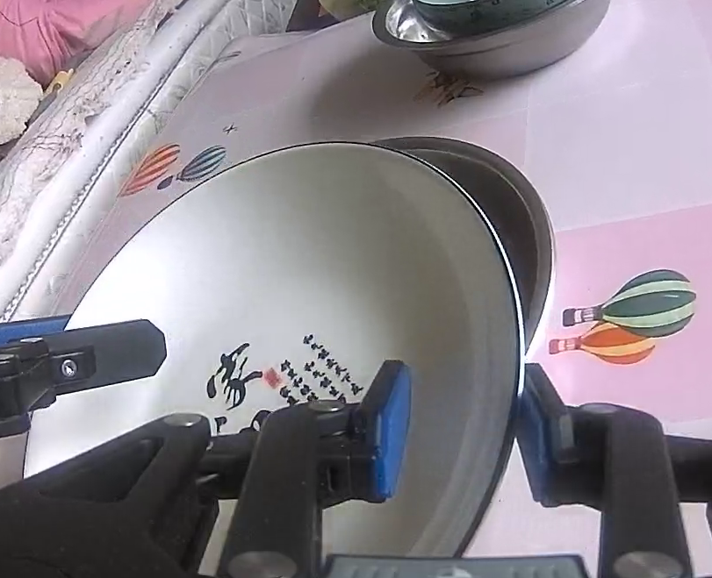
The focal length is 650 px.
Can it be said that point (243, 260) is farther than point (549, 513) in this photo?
Yes

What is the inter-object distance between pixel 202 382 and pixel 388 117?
244 mm

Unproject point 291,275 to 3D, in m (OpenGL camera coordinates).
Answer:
(-0.021, 0.004, -0.210)

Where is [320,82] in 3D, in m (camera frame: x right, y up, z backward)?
(-0.030, 0.156, -0.484)

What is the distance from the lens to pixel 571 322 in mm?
235

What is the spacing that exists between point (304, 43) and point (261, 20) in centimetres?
48.5

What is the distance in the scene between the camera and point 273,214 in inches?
8.52

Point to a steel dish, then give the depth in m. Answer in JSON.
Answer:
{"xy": [516, 206], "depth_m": 0.239}

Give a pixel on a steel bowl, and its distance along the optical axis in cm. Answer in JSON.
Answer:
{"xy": [511, 37], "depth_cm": 31.9}

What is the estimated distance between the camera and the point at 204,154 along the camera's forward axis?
0.492m

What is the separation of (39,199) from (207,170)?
0.671 feet

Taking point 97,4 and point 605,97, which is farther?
point 97,4

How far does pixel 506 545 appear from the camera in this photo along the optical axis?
19.1 cm

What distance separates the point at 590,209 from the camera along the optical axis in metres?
0.269

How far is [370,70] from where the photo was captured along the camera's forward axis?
0.457 m

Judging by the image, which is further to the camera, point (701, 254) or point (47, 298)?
point (47, 298)

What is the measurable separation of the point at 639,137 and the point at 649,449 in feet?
0.791

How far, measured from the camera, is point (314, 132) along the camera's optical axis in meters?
0.429

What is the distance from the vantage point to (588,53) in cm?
34.9
